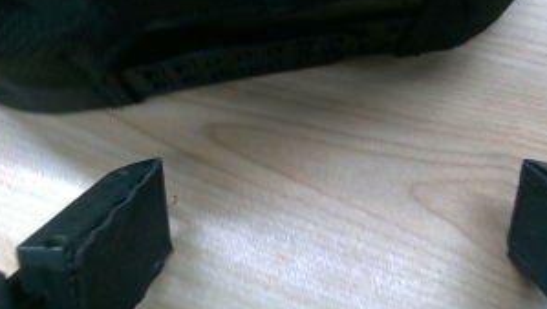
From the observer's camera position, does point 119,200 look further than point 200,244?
No

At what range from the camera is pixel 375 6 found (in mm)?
95

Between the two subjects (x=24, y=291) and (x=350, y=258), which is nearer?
(x=24, y=291)

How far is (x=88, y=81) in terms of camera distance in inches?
4.25

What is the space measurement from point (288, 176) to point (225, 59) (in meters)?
0.038

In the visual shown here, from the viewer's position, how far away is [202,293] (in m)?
0.106

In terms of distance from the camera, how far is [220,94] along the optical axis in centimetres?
13.3

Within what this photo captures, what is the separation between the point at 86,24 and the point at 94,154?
50mm

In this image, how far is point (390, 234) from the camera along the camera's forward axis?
0.108 meters

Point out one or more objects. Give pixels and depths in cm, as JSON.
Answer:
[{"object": "cap", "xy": [218, 8], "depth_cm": 8.8}]

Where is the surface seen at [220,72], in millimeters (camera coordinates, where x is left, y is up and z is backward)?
(15, 24, -117)

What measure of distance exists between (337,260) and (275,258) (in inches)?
0.66

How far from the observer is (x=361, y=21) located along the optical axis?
104mm

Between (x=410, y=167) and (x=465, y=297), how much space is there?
0.038 meters

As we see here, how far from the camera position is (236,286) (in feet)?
0.348

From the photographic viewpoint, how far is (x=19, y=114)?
0.444 ft

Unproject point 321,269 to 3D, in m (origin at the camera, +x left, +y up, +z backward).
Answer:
(-0.013, -0.031, -0.106)

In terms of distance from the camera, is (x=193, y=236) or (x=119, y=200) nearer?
(x=119, y=200)
